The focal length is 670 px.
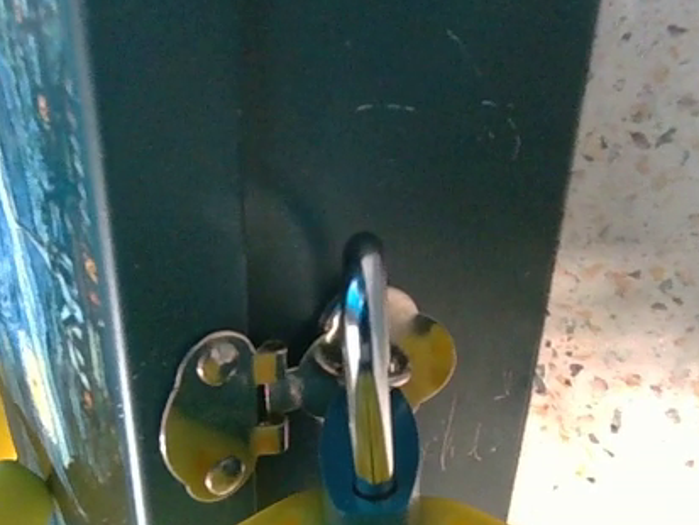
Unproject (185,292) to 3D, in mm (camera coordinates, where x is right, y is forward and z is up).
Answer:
(-19, 77, -3)

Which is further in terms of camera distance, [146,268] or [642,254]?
[642,254]

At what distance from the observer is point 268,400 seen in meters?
0.090

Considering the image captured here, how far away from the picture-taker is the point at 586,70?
0.326 feet

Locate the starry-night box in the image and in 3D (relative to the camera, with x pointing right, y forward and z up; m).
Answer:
(403, 80), at (0.007, 0.086, 0.023)

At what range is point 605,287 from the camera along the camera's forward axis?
0.347 feet

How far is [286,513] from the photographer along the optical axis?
83 millimetres

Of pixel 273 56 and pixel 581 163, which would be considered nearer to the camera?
pixel 273 56

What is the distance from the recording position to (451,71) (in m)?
0.089

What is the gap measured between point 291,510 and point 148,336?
1.15 inches

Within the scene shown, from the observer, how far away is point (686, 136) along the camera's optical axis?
0.090 m

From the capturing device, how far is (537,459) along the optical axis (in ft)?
0.413

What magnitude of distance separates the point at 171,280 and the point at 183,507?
1.38 inches

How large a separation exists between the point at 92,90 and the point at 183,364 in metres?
0.033

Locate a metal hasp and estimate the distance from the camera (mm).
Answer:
[225,415], 87 mm

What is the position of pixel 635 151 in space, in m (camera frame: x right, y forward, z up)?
(0.042, 0.097, 0.016)

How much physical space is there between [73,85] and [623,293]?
8.3 cm

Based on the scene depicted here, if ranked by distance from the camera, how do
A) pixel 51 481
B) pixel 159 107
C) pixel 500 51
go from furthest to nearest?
pixel 51 481 → pixel 500 51 → pixel 159 107

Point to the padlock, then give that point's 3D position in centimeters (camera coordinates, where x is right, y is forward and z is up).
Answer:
(368, 468), at (0.2, 7.1, -2.2)

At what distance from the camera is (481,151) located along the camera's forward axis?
9.7 centimetres
